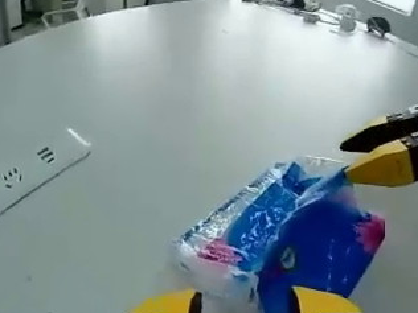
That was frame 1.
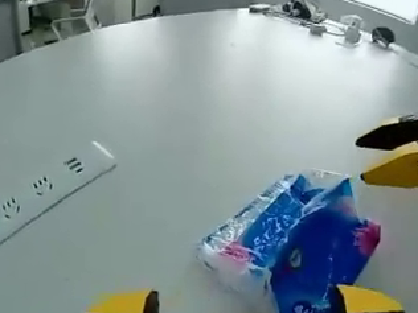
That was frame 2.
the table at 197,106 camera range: 38.2 centimeters
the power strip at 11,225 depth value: 20.4 centimeters
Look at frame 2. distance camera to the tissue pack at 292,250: 18.3 centimeters
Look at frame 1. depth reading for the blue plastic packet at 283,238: 15.5 centimeters
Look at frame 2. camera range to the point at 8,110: 36.5 centimeters
